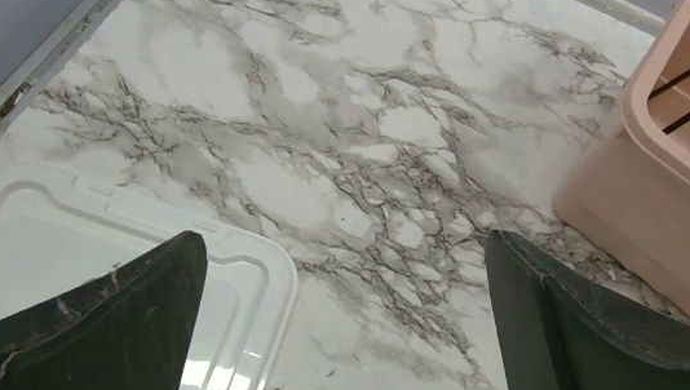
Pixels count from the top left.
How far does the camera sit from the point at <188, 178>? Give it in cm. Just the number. 41
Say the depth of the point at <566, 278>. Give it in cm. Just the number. 11
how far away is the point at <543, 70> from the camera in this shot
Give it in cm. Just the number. 53
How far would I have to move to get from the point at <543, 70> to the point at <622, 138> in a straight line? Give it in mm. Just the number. 204
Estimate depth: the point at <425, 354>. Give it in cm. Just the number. 39
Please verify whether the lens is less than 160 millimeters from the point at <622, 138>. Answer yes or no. No
